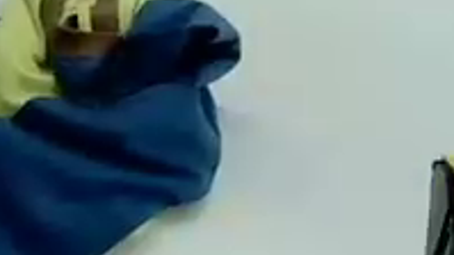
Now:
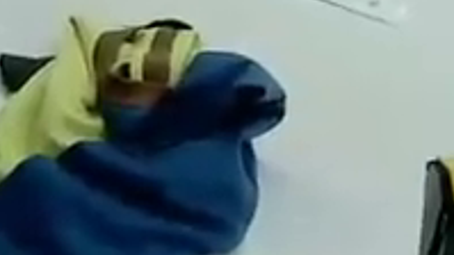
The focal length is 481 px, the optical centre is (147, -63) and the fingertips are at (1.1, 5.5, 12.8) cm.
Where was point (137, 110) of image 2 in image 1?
[89, 61]
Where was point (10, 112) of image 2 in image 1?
out of view
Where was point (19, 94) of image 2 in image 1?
out of view
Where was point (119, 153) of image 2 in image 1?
[75, 108]
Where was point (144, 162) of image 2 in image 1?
[102, 115]
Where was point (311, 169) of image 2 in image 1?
[271, 109]
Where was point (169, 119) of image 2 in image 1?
[123, 68]
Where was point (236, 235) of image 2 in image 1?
[202, 183]
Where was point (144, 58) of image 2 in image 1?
[91, 9]
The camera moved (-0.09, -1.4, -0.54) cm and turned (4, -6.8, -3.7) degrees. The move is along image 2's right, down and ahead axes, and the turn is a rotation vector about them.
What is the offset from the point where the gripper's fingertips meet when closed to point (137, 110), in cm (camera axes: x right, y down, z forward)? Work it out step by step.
In image 1: (89, 61)
Lens distortion: too large to triangulate
Depth by eye ≈ 28.7 cm
Right of the camera ≈ -0.6 cm
Down from the camera ≈ 10.8 cm
From the fingertips = (right, down, depth) - fingertips = (-0.6, 10.8, 28.7) - (1.1, 5.5, 12.8) = (-1.7, 5.3, 15.9) cm
Would the fingertips close on that exact spot? no
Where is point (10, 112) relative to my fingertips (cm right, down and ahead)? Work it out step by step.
In image 1: out of view, so can't triangulate
Depth by eye ≈ 30.8 cm
Right of the camera ≈ -9.5 cm
Down from the camera ≈ 12.2 cm
From the fingertips = (right, down, depth) - fingertips = (-9.5, 12.2, 30.8) - (1.1, 5.5, 12.8) = (-10.6, 6.7, 18.0) cm
Would the fingertips close on that exact spot? no
